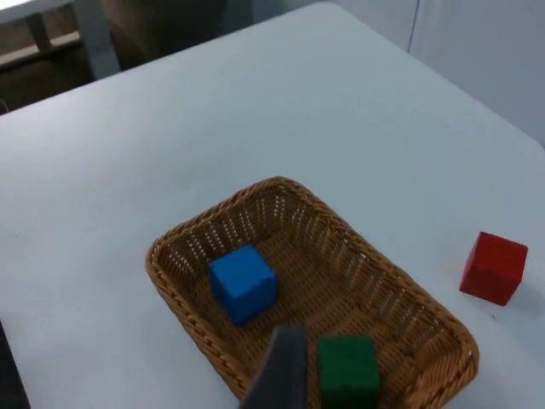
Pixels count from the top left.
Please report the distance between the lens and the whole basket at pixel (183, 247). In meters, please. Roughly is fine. 0.55
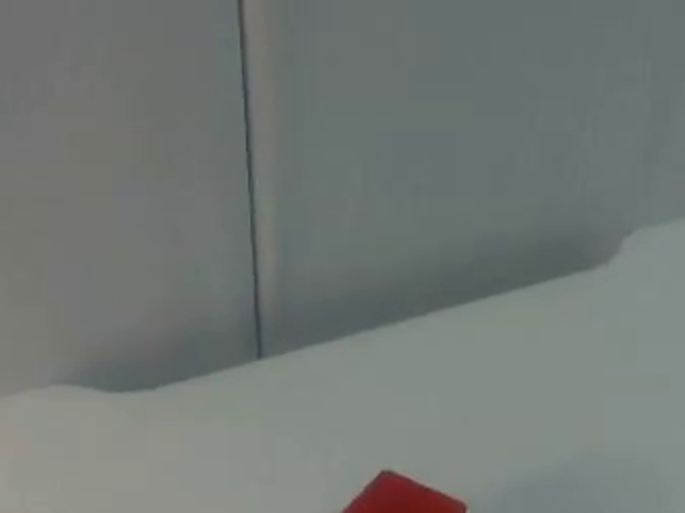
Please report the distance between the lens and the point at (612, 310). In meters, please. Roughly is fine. 0.83
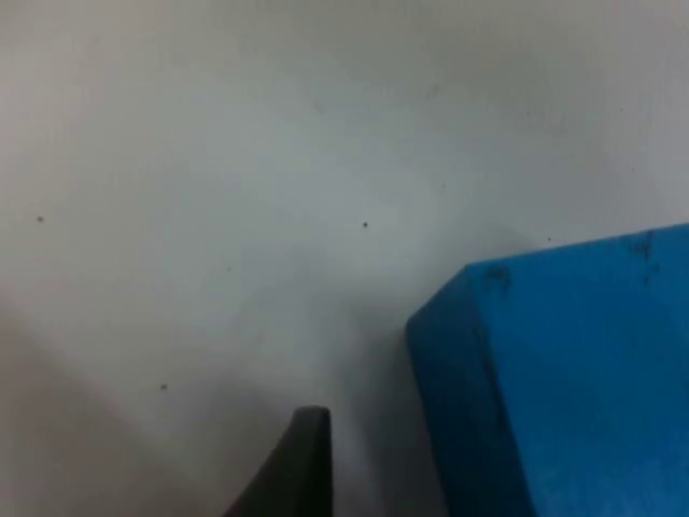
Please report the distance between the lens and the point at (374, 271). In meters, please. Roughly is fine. 0.15
